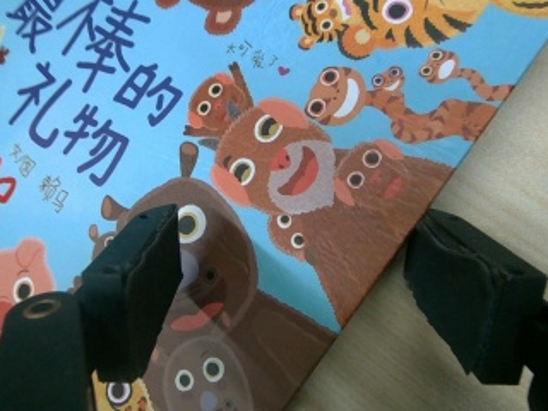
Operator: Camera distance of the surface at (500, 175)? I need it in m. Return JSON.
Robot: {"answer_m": 0.102}
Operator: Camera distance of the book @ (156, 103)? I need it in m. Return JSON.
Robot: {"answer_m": 0.109}
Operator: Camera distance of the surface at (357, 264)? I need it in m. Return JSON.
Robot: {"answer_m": 0.087}
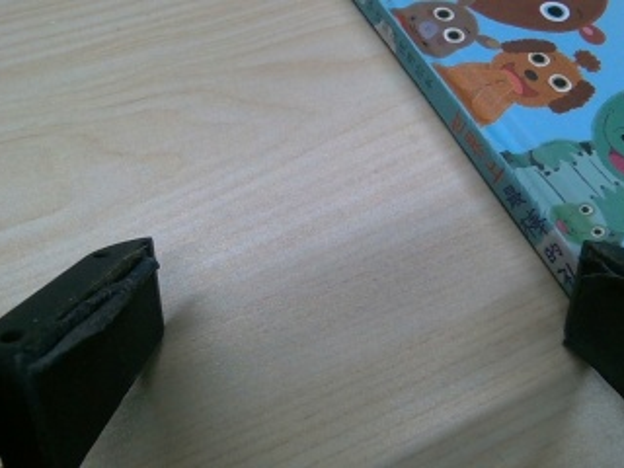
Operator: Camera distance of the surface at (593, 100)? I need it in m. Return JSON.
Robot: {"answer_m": 0.120}
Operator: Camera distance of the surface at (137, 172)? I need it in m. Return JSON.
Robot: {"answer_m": 0.118}
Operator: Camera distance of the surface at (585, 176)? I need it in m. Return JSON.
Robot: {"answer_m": 0.109}
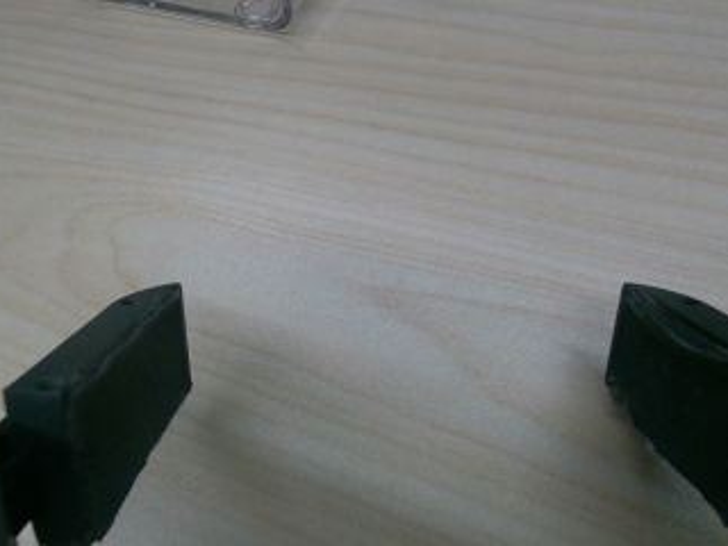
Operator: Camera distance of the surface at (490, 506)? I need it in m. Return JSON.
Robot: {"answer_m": 0.091}
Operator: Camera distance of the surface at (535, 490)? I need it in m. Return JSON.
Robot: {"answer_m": 0.092}
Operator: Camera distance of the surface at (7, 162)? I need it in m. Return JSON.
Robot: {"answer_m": 0.143}
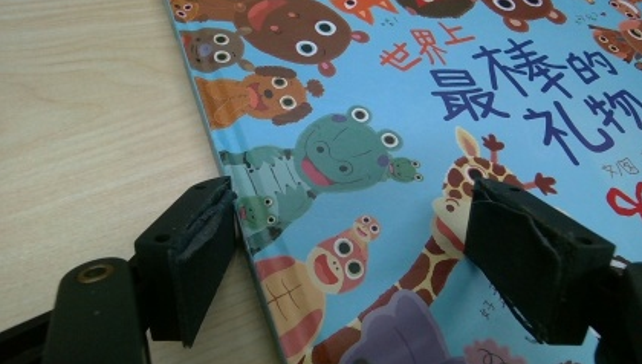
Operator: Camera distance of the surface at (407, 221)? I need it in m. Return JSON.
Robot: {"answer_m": 0.098}
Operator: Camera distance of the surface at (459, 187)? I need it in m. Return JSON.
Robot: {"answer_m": 0.106}
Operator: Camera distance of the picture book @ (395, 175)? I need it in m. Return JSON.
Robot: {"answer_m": 0.104}
